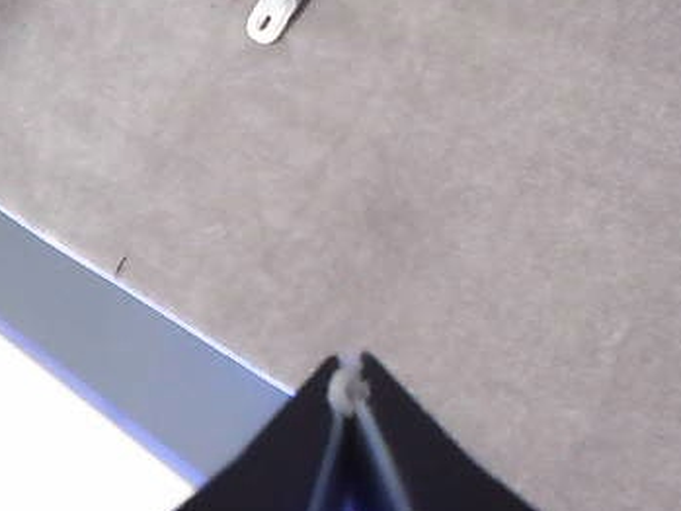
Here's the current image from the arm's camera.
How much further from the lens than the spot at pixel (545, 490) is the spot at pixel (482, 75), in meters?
approximately 0.050 meters

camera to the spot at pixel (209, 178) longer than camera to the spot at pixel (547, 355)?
yes

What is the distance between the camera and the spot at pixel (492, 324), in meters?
approximately 0.332 meters

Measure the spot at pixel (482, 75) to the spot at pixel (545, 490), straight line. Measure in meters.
approximately 0.164 meters

